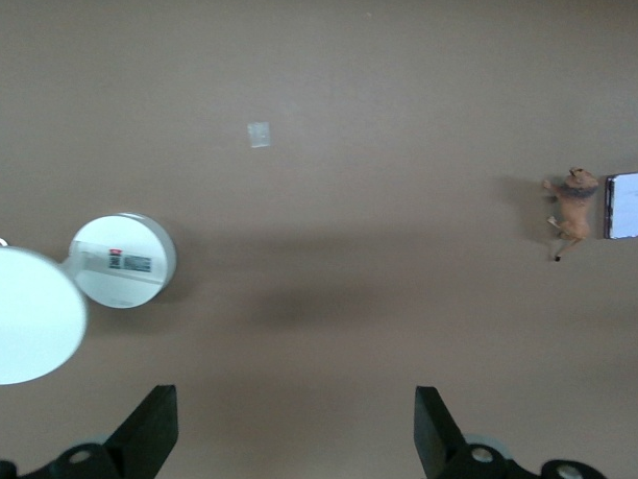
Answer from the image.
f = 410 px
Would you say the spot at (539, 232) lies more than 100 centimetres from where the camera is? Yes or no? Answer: no
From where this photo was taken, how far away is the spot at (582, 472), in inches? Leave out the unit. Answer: 3.7
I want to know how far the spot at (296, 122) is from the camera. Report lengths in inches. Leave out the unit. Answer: 19.9
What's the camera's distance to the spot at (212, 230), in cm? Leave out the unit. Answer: 52.8
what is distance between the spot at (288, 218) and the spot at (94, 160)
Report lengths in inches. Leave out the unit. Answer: 10.0
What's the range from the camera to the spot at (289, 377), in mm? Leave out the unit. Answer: 571
